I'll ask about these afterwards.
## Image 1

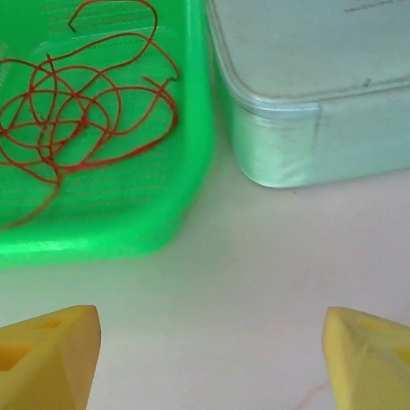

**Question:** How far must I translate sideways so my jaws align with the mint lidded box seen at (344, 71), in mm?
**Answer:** 86 millimetres right

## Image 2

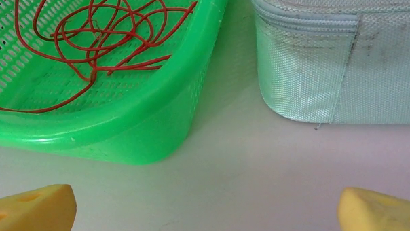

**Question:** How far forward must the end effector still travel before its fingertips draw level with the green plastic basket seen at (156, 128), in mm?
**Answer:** 60 millimetres

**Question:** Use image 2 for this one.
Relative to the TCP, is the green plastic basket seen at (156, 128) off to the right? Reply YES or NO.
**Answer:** NO

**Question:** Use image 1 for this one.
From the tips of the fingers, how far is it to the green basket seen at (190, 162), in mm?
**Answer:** 113 millimetres

